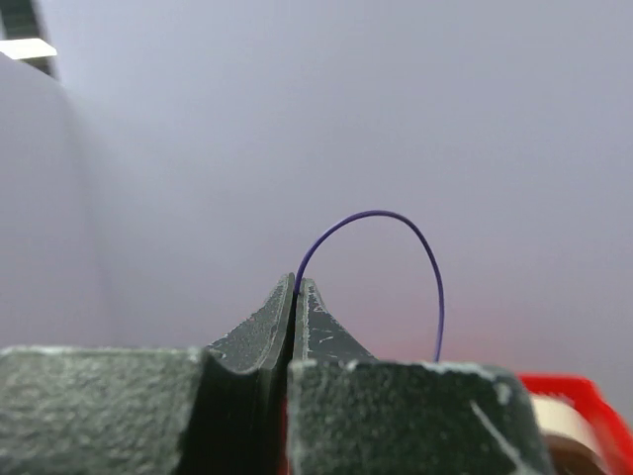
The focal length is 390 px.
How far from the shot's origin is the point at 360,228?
2.581 feet

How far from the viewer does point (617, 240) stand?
77.0 centimetres

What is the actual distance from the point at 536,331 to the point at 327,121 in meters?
0.61

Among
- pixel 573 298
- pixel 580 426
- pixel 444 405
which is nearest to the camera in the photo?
pixel 444 405

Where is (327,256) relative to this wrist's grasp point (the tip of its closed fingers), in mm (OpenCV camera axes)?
(32, 16, 636)

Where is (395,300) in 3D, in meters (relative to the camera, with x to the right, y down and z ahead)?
(0.167, 0.126, 0.811)

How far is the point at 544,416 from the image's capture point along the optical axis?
0.60 m

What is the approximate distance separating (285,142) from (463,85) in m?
0.35

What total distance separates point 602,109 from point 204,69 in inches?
29.15

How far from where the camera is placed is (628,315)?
800 millimetres

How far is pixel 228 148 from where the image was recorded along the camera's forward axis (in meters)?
0.73

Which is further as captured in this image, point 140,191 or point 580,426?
point 140,191

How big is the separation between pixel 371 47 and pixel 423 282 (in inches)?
18.77

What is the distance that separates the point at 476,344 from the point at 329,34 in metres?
0.69

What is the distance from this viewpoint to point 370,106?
74.3 centimetres

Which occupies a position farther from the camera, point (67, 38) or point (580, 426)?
point (67, 38)

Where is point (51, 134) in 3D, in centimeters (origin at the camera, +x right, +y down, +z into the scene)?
(-44.9, -18.1, 65.3)

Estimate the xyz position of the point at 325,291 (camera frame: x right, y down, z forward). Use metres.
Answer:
(0.022, 0.105, 0.792)

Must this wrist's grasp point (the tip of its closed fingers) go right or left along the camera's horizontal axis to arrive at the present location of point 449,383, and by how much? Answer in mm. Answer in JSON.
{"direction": "right", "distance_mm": 17}

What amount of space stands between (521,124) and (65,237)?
0.83 metres

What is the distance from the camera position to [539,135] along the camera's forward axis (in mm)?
720

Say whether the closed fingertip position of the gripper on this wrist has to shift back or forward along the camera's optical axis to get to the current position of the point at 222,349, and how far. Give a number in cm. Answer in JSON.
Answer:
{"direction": "back", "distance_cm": 6.9}

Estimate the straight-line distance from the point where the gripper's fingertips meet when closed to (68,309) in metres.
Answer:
0.60

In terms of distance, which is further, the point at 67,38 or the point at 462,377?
the point at 67,38

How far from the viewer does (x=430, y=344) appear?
0.83m

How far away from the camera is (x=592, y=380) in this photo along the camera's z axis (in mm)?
824

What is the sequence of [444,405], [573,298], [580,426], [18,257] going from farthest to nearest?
[573,298]
[580,426]
[18,257]
[444,405]
